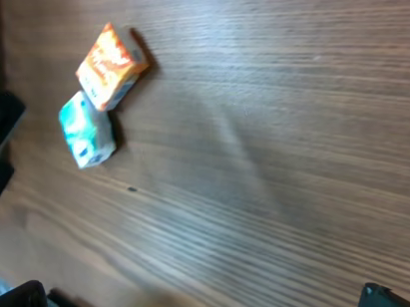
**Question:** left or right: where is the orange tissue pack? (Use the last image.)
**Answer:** left

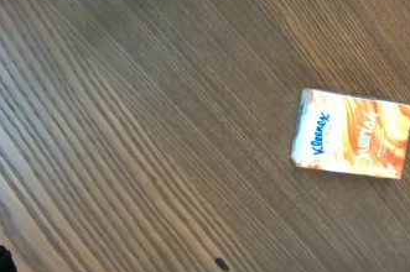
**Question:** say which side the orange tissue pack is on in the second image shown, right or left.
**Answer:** right

